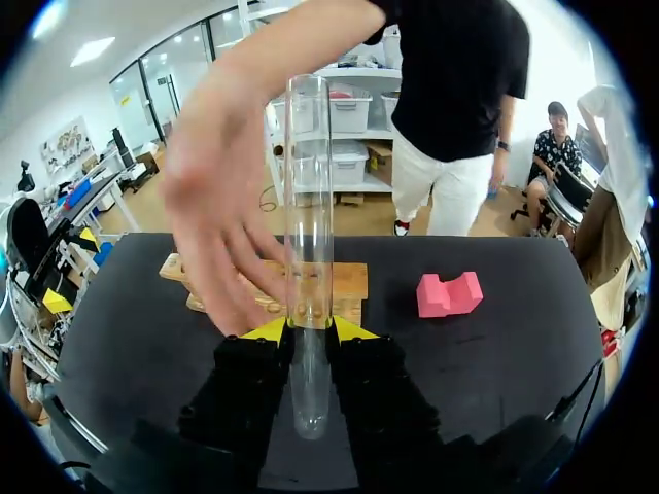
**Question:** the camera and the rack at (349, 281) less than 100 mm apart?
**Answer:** no

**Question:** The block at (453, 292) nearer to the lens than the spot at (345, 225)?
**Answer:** yes

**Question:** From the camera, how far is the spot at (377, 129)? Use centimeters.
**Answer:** around 121.7 cm

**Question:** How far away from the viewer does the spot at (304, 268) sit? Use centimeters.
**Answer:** around 9.2 cm

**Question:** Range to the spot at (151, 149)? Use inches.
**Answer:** around 105.3 in

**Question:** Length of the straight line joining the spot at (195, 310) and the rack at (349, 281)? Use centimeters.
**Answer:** around 22.8 cm

